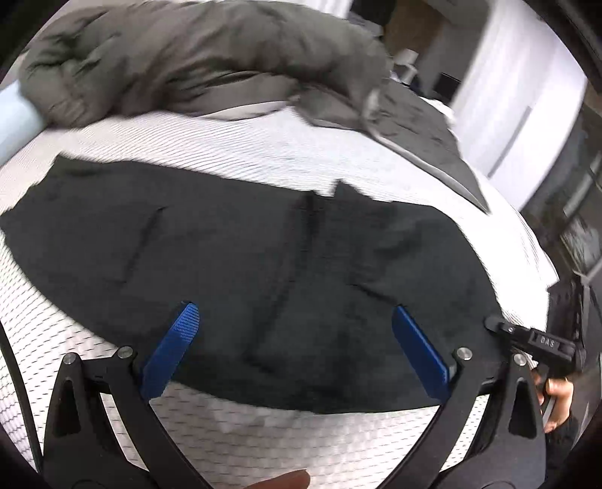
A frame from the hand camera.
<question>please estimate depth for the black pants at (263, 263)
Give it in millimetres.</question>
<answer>222</answer>
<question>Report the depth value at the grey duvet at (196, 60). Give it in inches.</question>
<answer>13.5</answer>
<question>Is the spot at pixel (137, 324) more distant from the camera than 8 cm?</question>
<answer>yes</answer>
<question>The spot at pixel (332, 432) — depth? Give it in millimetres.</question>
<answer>141</answer>
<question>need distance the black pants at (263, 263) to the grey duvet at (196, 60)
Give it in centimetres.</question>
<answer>44.8</answer>
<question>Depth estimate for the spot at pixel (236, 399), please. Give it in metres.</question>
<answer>0.139</answer>
